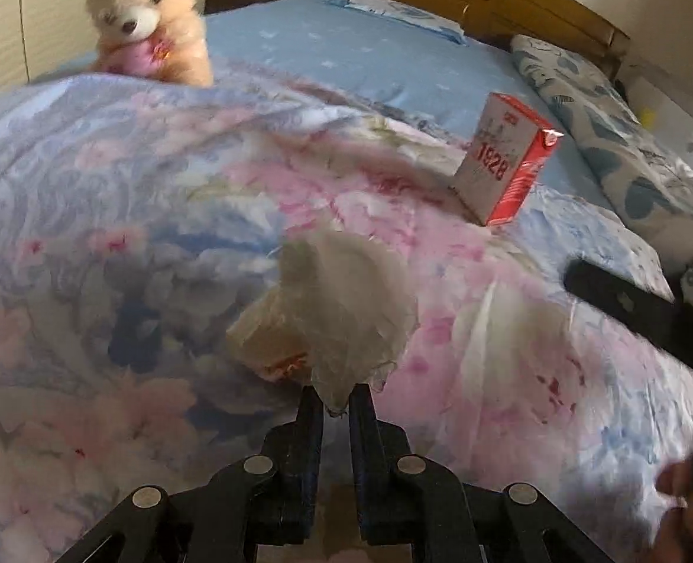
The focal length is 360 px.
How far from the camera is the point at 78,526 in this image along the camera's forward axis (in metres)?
0.08

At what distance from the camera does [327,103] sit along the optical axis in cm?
46.9

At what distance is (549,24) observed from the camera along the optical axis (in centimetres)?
142.5

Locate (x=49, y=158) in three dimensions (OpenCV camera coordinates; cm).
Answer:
(-21.7, -9.5, 19.2)

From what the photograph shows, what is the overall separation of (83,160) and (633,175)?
86.1cm

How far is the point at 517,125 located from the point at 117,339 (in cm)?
24.7

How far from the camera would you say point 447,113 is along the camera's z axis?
0.61 metres

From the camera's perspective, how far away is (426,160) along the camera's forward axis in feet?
0.93

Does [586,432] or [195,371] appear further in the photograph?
[586,432]

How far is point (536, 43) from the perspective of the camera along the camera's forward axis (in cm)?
141.4

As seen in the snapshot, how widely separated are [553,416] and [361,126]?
0.26 m

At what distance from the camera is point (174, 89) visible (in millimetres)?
284

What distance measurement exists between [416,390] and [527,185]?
167 millimetres

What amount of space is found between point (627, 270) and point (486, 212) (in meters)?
0.18

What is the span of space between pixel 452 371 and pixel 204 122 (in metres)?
0.25

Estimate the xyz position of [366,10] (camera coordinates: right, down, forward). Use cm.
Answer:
(10.2, -122.7, 131.9)

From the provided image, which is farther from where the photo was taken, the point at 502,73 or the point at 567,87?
the point at 502,73

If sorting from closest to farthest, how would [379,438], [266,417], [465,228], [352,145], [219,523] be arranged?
[219,523]
[379,438]
[266,417]
[465,228]
[352,145]

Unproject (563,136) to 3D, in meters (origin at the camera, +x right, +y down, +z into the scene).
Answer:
(0.585, -0.396, 0.802)

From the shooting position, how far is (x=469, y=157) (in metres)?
0.24

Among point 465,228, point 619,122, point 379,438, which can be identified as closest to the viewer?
point 379,438

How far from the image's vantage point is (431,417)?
0.463ft

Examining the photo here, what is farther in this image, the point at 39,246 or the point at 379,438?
the point at 39,246
